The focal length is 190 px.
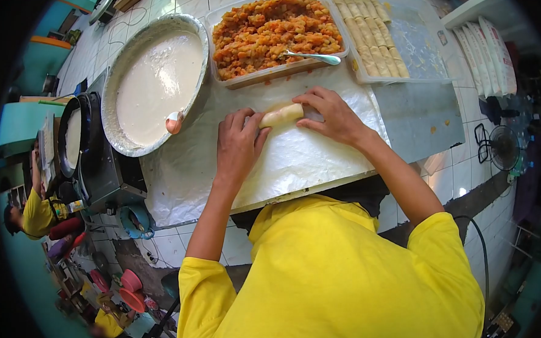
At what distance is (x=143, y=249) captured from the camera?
1273 mm

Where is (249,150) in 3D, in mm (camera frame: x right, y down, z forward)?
(-36, -33, 327)

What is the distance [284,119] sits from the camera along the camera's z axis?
0.360 metres

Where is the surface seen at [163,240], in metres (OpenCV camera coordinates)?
(-0.894, 0.578, 1.277)

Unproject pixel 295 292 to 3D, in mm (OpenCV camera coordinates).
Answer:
(30, 157, 200)

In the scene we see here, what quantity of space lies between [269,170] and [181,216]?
0.259m

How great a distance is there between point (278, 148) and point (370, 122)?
0.204 metres

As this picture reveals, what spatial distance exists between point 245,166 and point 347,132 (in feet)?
0.624

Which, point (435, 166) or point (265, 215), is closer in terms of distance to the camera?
point (265, 215)

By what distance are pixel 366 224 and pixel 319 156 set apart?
183 mm

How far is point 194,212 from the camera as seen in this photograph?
0.423m

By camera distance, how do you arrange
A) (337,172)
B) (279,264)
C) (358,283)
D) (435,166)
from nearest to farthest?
(358,283) → (279,264) → (337,172) → (435,166)

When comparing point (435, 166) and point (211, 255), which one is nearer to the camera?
point (211, 255)

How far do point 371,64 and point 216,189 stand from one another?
415 mm

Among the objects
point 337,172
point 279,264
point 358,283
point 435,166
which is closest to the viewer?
point 358,283

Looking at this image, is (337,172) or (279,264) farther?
(337,172)

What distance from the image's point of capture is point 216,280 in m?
0.313

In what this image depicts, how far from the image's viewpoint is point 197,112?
37.6 centimetres

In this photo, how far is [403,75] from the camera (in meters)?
0.309

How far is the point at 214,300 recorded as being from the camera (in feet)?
0.833

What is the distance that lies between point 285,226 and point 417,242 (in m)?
0.276

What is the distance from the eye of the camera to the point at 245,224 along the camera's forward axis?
53.9cm

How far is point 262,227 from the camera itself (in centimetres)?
46.5
